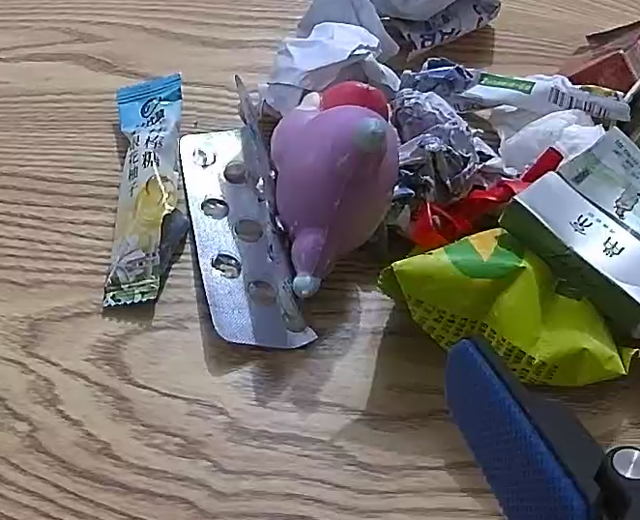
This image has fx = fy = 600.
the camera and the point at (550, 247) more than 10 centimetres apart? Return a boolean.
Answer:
True
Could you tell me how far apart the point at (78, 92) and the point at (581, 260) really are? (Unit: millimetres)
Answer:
Approximately 238 millimetres
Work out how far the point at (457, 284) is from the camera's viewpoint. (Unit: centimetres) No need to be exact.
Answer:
Approximately 17 centimetres
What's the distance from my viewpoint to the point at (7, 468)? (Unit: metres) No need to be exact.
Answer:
Approximately 0.17 metres
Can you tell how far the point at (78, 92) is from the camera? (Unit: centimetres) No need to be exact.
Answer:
Approximately 27 centimetres
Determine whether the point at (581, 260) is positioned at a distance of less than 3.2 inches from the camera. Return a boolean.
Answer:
False
